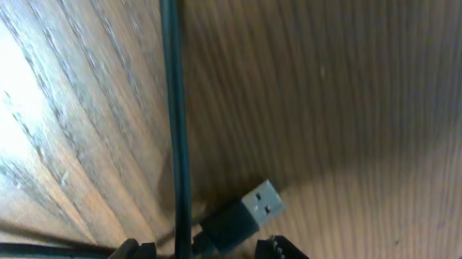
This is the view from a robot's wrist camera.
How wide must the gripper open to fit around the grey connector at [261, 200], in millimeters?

13

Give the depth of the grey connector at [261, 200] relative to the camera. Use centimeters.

11

